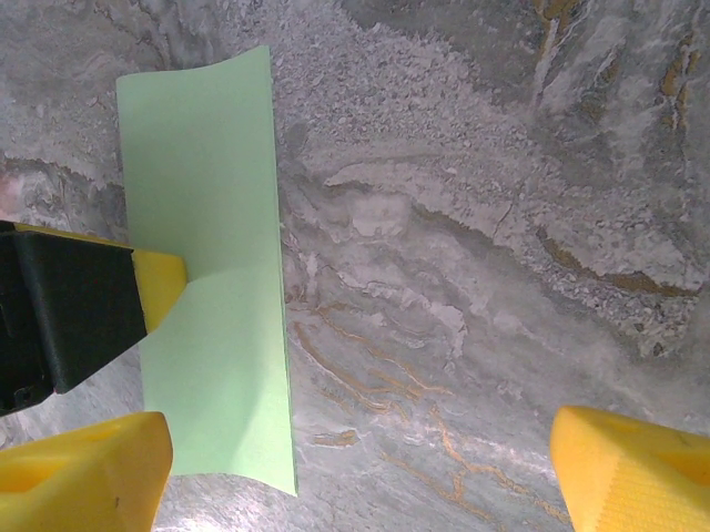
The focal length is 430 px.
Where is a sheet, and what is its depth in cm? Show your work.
Location: (210, 276)
Edges: (192, 69), (218, 472)
Apparent size = sqrt((218 - 192)**2 + (472 - 69)**2) = 404 px
Real size ~ 20.6 cm
Distance from the camera = focal length * real size / apparent size = 430 * 20.6 / 404 = 21.9 cm
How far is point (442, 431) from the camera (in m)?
0.15
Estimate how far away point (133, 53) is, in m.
0.24
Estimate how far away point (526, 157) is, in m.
0.12
